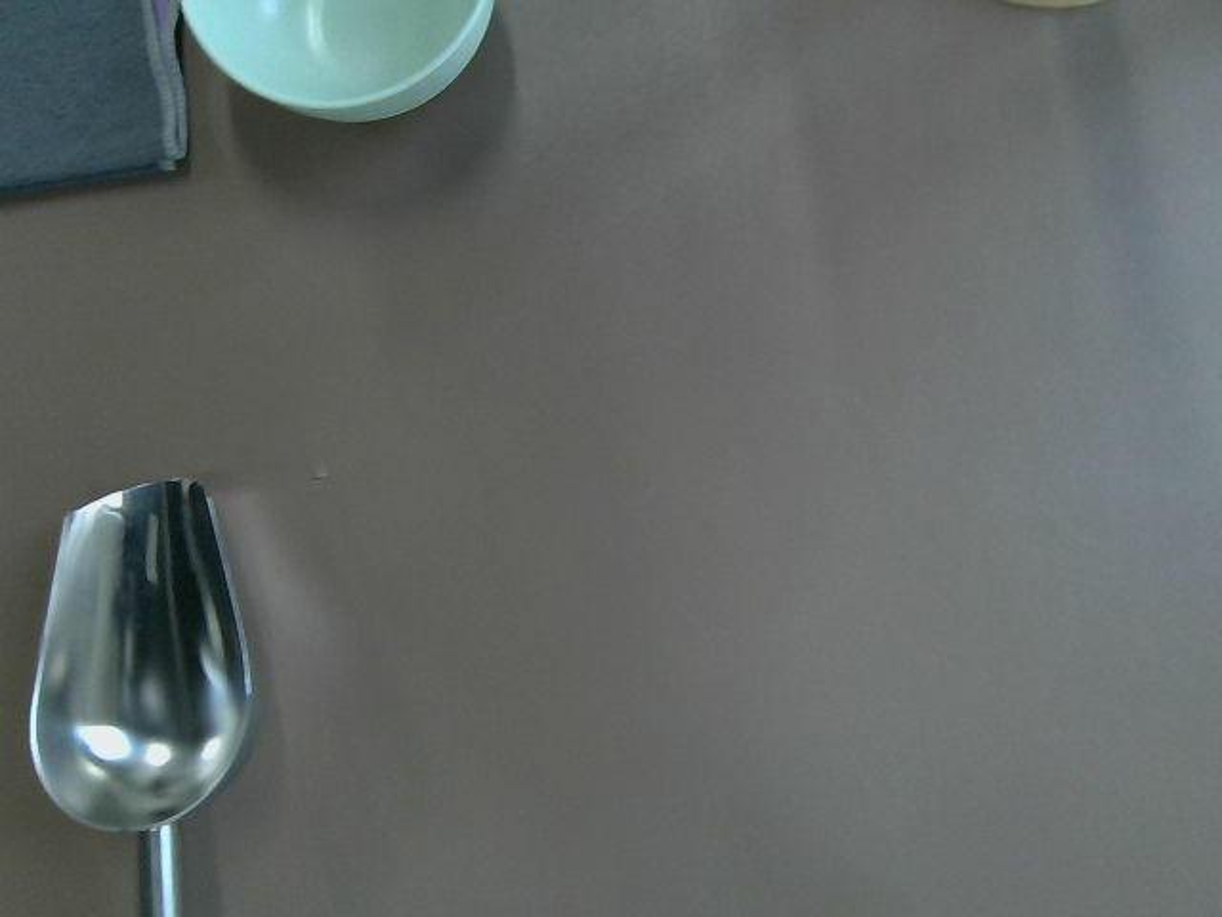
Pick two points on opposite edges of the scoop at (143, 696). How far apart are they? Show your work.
Actual size ≈ 15.2 cm
Edges: (124, 830), (174, 480)
Size in the image = √((174 - 124)² + (830 - 480)²) = 354 px
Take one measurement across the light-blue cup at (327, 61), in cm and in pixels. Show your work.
Actual size ≈ 10.2 cm
Edges: (214, 61), (468, 61)
Size in the image = 468 - 214 = 254 px
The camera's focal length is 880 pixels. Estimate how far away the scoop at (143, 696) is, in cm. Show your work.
Depth = focal length · actual size / size in the image = 880 · 15.2 / 354 = 37.8 cm
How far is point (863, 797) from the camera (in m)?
0.378
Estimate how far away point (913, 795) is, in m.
0.376
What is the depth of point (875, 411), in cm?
38.3
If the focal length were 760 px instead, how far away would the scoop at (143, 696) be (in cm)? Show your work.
Depth = focal length · actual size / size in the image = 760 · 15.2 / 354 = 32.6 cm
